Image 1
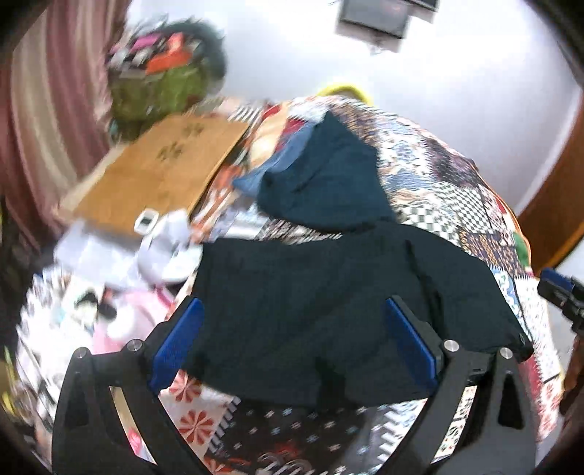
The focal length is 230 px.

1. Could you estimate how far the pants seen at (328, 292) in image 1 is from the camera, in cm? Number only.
23.7
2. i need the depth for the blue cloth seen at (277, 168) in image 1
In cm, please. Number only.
42.1
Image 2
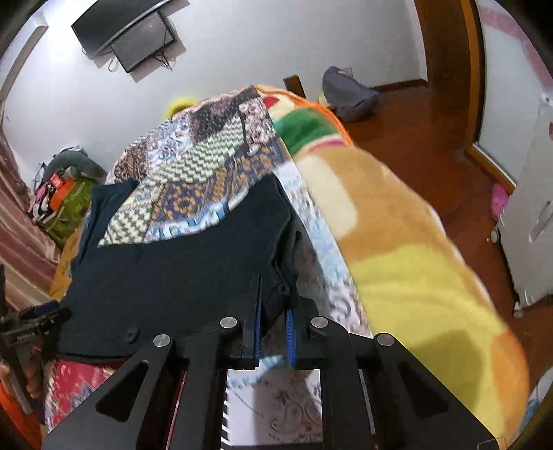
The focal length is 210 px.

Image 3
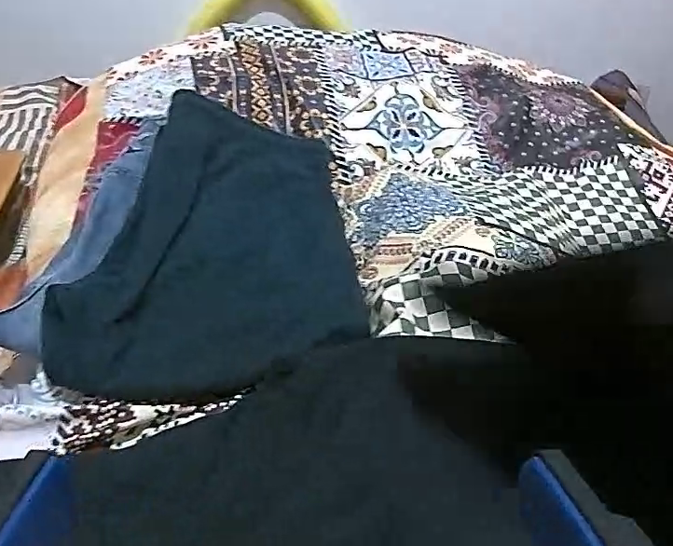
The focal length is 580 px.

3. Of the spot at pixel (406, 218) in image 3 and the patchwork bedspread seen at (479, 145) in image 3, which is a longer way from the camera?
patchwork bedspread seen at (479, 145) in image 3
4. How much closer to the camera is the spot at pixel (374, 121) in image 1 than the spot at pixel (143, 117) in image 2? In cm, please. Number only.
54.7
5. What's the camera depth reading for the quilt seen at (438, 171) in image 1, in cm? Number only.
59.4
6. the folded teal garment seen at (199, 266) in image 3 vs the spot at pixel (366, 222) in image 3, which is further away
spot at pixel (366, 222) in image 3
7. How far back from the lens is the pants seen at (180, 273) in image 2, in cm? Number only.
19.8
